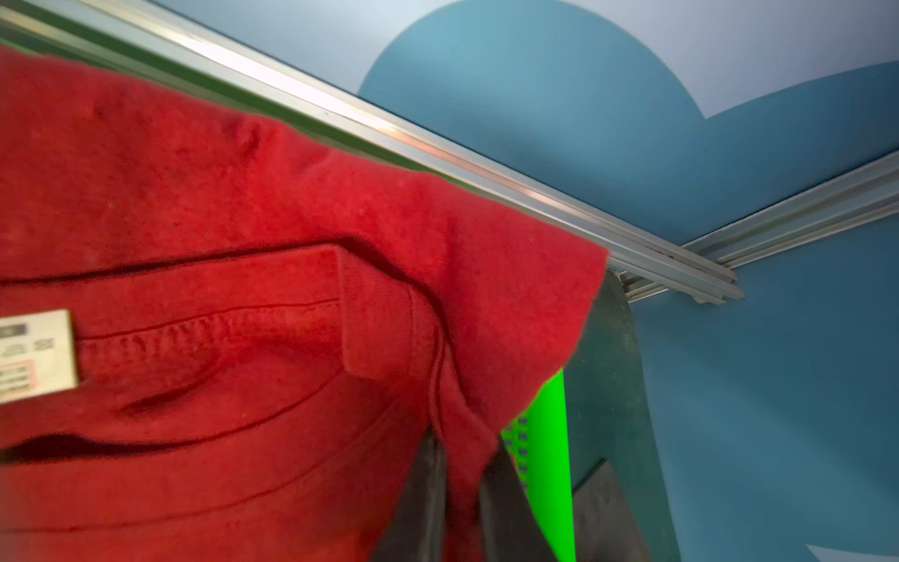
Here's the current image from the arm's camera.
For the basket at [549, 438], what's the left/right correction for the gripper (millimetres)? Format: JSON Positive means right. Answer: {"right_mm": 57}
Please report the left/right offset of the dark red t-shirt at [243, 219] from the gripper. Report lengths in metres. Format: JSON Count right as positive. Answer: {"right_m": -0.072}
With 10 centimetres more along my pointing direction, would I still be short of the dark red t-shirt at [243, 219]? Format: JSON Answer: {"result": false}
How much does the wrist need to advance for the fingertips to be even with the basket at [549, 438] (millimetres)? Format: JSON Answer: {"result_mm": 57}
